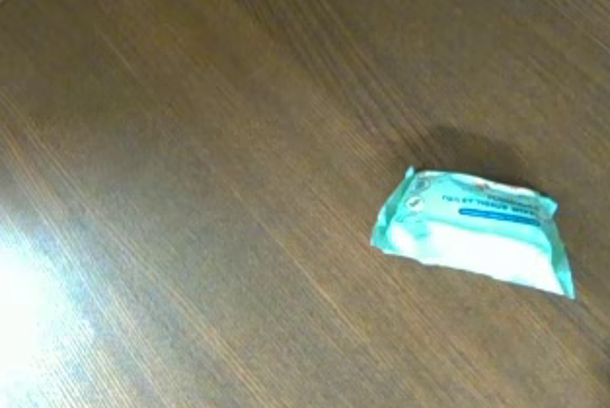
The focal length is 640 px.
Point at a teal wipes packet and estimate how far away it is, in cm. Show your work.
Pixel: (468, 223)
Edge pixels: (385, 205), (563, 246)
Size in the image = √((563 − 385)² + (246 − 205)²) = 183 px
Real size ≈ 11.3 cm
Depth = focal length × real size / size in the image = 640 × 11.3 / 183 = 39.5 cm
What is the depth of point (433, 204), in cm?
39.8
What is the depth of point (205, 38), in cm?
49.9
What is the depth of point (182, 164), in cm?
47.1
